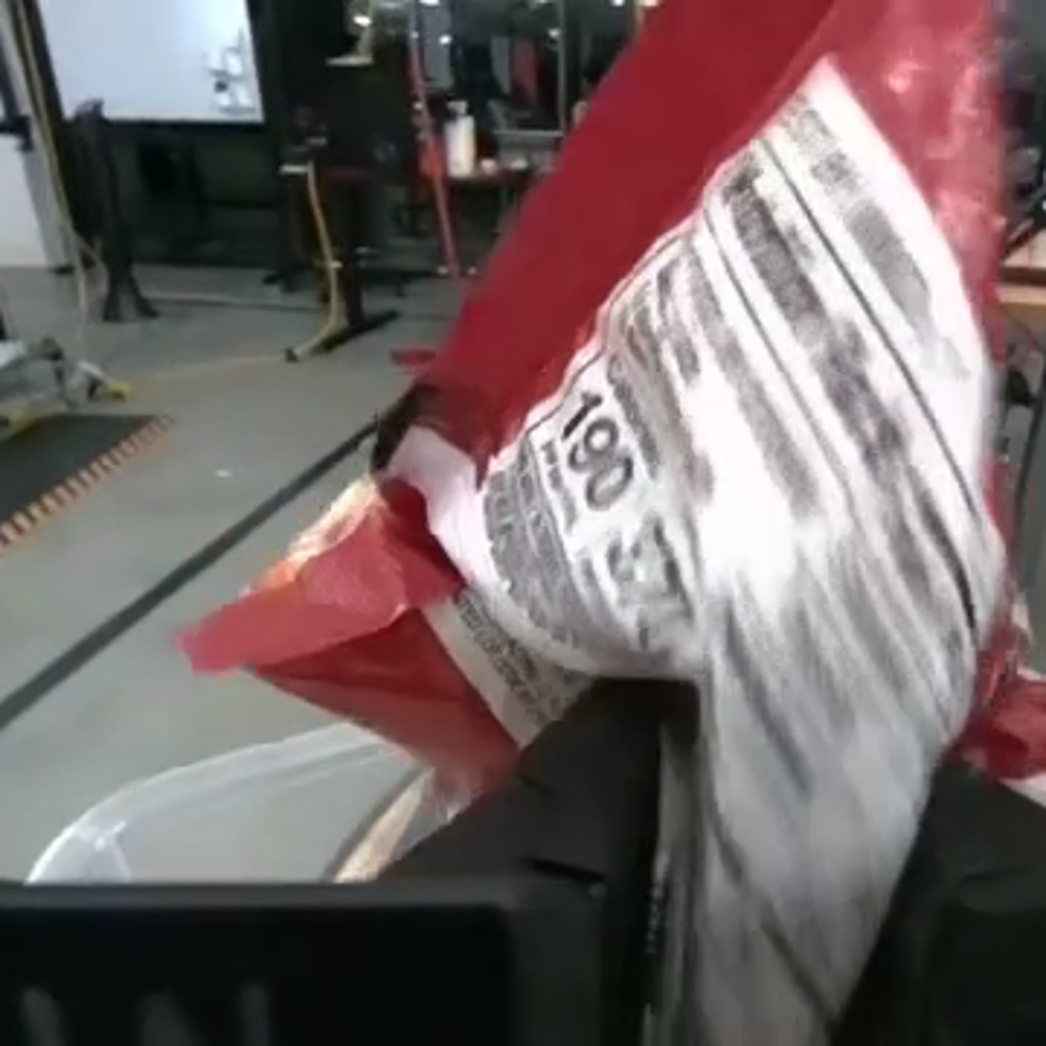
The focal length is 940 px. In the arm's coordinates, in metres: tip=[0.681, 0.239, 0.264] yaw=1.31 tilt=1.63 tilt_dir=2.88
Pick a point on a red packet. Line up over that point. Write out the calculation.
Red packet: pixel (756, 498)
Going straight down, the gripper lands at: (706, 693)
Error right in the image ≈ 0.002 m
Error up in the image ≈ -0.022 m (measured in the arm's xy plane; from this camera angle, the point appears above the landing spot)
Image right, in the arm's axes = (cos(yaw), sin(yaw)) = (cos(1.31), sin(1.31)) = (0.258, 0.966)
Image up, in the arm's axes = (-sin(yaw), cos(yaw)) = (-0.966, 0.258)
Move = error right × image right + error up × image up = 0.002 × (0.258, 0.966) + (-0.022) × (-0.966, 0.258) = (0.022, -0.004) m
Target = tip + move = (0.681, 0.239) + (0.022, -0.004) = (0.703, 0.235) m
Length of the move = √(0.022² + (-0.004)²) = 0.022 m
Lined up before moving (within 0.02 m)? 0.022 ≥ 0.02, so no
